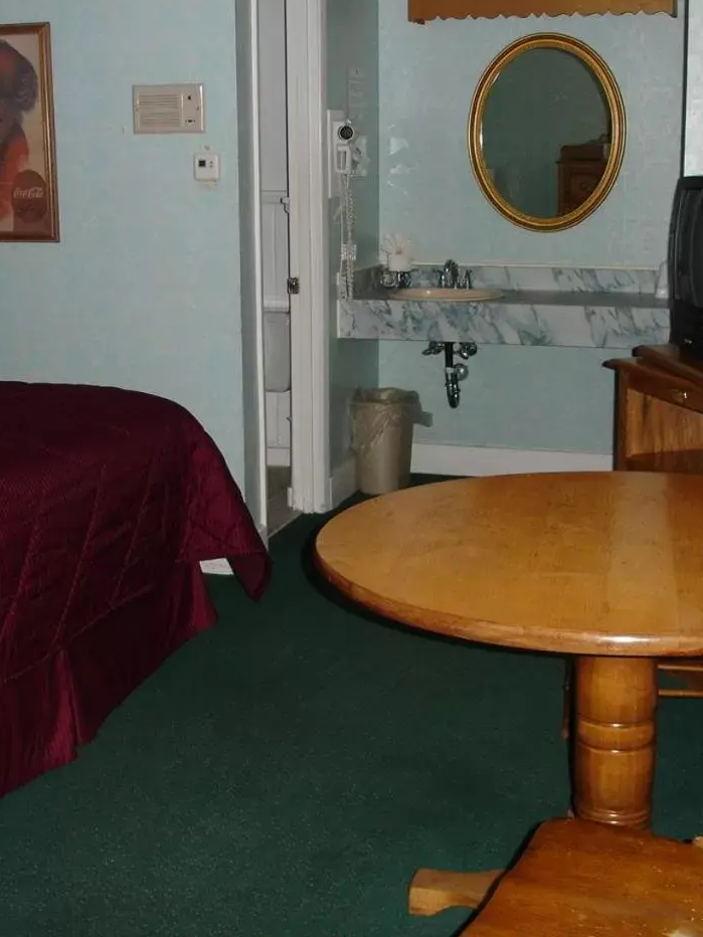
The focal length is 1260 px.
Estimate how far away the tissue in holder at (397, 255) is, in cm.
521.9
